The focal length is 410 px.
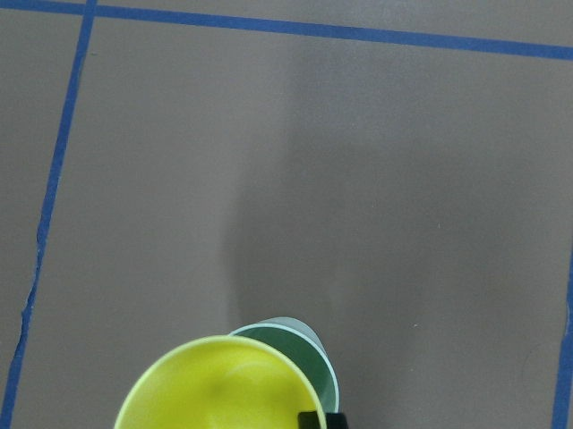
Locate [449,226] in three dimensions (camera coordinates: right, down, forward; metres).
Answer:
(0.122, 0.010, 0.309)

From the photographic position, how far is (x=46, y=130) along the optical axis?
34.9cm

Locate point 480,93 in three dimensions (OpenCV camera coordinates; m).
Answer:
(0.147, -0.091, 0.314)

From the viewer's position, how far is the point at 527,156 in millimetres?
307

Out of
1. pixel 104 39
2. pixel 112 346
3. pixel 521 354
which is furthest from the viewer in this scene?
pixel 104 39

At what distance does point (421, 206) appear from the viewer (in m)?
0.313

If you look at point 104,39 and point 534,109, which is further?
point 104,39

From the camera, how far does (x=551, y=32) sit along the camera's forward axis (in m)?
0.311

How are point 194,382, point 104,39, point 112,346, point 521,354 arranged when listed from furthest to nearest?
point 104,39, point 112,346, point 521,354, point 194,382

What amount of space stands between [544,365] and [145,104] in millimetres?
365

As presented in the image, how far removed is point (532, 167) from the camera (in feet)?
1.004

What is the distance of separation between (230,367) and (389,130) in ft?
0.690

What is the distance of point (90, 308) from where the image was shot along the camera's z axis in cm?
33.2

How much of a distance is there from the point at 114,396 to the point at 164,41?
291 mm

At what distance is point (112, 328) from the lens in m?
0.329

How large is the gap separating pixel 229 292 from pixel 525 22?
12.13 inches

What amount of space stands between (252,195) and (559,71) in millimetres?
250

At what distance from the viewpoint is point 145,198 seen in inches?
13.21

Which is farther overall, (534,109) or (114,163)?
(114,163)

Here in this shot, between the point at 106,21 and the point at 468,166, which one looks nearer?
the point at 468,166

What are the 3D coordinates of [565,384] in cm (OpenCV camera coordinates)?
(19.7, 12.2, 29.1)

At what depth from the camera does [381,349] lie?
0.307 m

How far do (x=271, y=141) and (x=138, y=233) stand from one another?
131 mm
